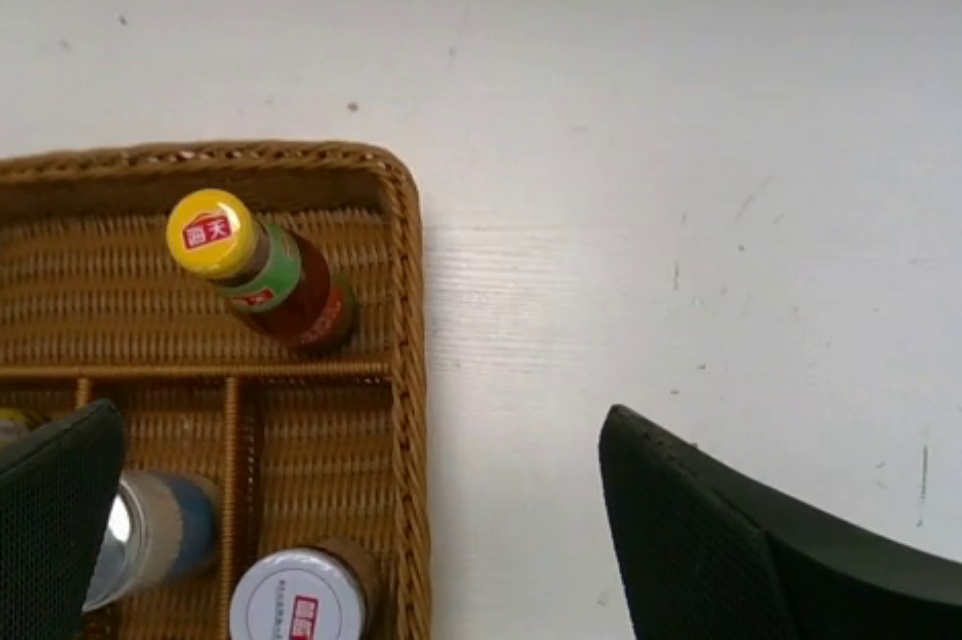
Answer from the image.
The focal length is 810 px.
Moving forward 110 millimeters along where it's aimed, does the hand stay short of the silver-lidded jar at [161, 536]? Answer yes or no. no
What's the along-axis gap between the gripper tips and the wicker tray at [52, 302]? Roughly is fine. 252 millimeters from the fingertips.
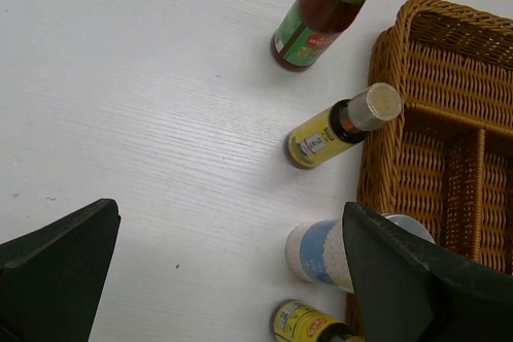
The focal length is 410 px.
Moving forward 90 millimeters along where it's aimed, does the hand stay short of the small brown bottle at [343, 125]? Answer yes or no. yes
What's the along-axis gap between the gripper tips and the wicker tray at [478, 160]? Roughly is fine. 176 millimeters from the fingertips.
